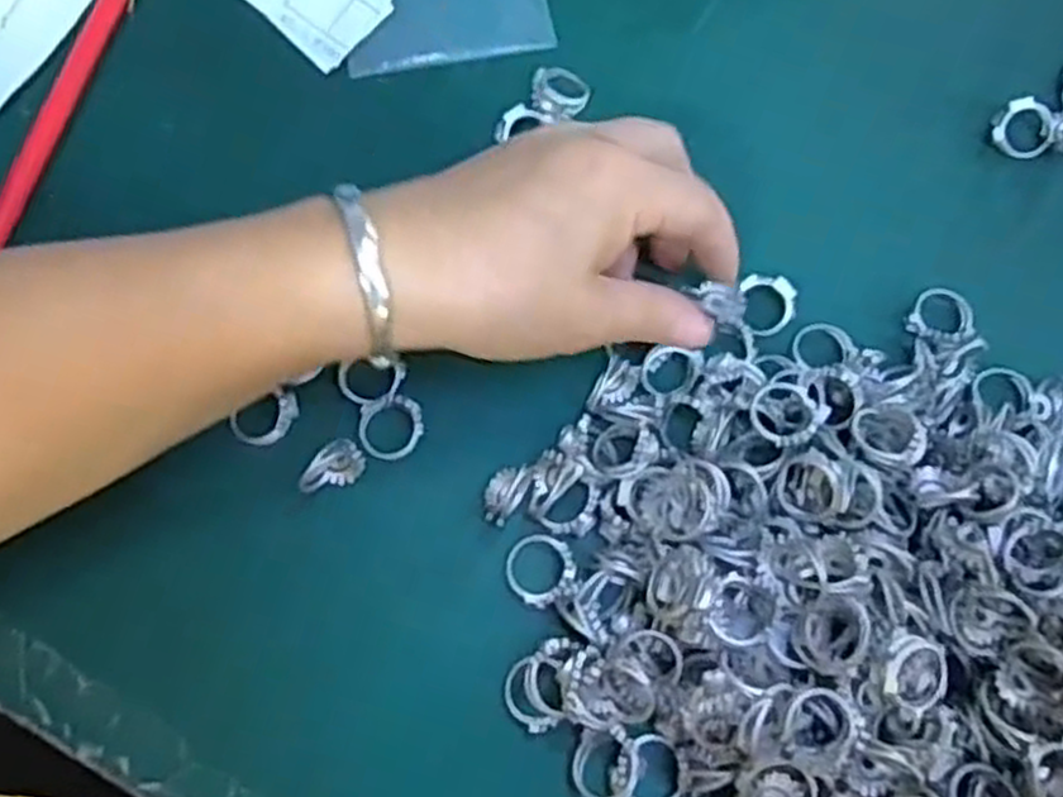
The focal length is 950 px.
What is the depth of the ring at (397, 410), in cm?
31.7
